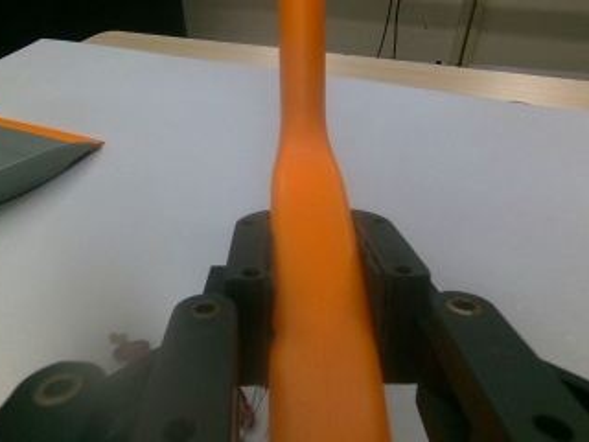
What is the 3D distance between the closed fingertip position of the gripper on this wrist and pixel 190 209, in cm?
14.8

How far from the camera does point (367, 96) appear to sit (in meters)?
0.336

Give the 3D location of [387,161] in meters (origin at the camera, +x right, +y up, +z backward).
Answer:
(0.061, 0.040, -0.270)

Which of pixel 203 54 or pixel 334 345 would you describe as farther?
pixel 203 54

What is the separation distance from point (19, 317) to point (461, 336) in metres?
0.208

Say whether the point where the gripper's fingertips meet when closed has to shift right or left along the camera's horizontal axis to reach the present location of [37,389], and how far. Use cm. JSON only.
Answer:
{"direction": "left", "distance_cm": 3.9}

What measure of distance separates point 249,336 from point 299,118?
0.173 feet

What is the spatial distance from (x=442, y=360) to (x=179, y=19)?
1396mm

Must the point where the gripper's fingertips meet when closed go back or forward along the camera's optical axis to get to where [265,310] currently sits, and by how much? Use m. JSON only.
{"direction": "back", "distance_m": 0.036}

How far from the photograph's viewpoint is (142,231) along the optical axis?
0.231 m

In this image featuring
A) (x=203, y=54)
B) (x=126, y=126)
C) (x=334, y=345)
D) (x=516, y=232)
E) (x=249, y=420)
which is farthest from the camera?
(x=203, y=54)

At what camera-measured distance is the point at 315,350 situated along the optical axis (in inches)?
2.87

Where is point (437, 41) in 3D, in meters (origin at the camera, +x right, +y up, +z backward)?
(0.453, 0.573, -1.293)

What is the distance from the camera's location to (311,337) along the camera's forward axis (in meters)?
0.075

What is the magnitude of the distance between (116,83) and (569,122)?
0.386 metres

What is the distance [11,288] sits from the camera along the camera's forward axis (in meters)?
0.203

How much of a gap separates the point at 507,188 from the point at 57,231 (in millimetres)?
272

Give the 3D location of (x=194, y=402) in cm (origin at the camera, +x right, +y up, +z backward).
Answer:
(-1.2, -2.2, -4.9)

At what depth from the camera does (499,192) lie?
0.244 metres

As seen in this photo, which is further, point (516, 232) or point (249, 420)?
point (516, 232)

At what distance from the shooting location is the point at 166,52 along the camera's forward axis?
478 mm

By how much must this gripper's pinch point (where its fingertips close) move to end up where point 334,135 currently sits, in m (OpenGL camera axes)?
(0.026, 0.069, -0.184)

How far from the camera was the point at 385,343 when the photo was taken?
0.252 feet

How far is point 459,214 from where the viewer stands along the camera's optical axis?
0.231 metres

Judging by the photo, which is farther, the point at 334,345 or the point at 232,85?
the point at 232,85

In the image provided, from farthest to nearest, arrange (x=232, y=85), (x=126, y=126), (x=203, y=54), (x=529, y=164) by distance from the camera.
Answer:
(x=203, y=54)
(x=232, y=85)
(x=126, y=126)
(x=529, y=164)

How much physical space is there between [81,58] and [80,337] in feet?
1.230
